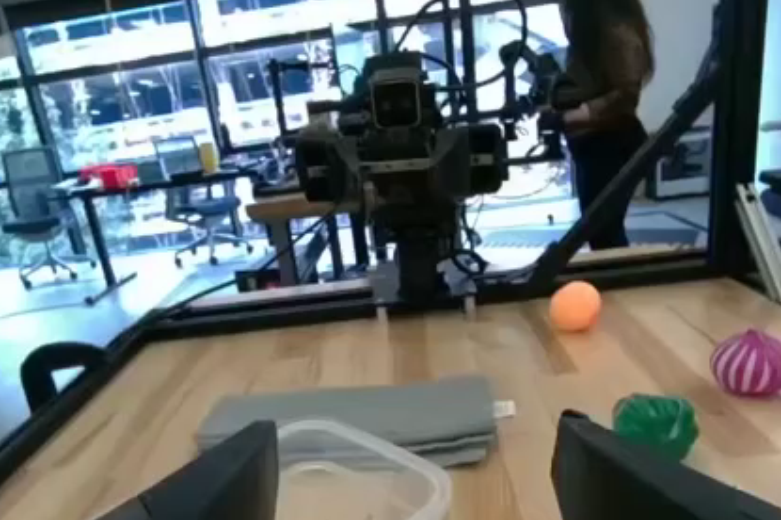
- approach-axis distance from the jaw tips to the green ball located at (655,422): 26 cm
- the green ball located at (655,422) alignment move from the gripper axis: right 18 cm, then down 13 cm
